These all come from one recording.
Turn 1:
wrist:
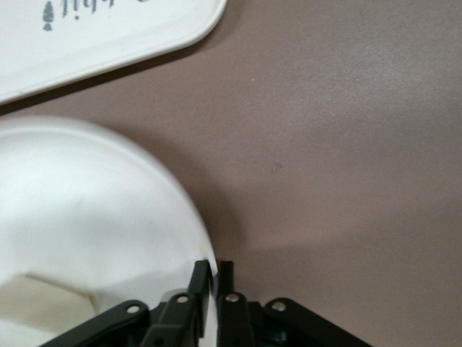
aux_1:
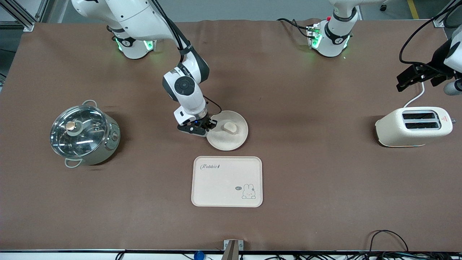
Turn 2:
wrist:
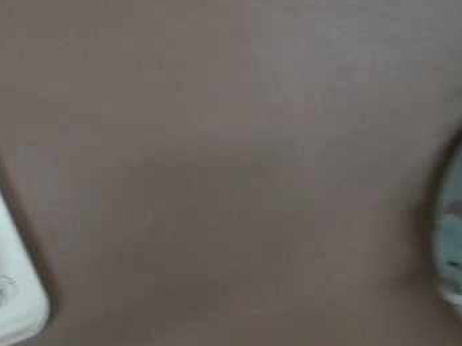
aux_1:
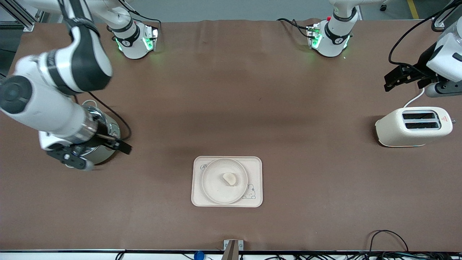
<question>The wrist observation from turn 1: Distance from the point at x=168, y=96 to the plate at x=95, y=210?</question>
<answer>Looks like 8.2 centimeters.</answer>
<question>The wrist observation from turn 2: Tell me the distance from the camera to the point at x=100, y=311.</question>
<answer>Looks like 49.6 centimeters.</answer>
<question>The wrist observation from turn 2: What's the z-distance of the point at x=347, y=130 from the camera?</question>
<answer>It's about 46.7 centimeters away.</answer>
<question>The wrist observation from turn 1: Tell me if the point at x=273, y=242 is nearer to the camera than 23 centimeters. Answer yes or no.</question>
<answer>yes</answer>
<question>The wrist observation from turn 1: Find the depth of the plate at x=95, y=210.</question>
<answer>Close to 16.6 centimeters.</answer>
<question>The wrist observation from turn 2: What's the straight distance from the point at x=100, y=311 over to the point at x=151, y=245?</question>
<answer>~8.4 centimeters</answer>
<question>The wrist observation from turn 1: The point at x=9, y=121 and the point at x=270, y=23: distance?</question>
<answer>About 15.2 centimeters.</answer>
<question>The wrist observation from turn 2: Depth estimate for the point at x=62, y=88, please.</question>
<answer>47.5 centimeters from the camera.</answer>
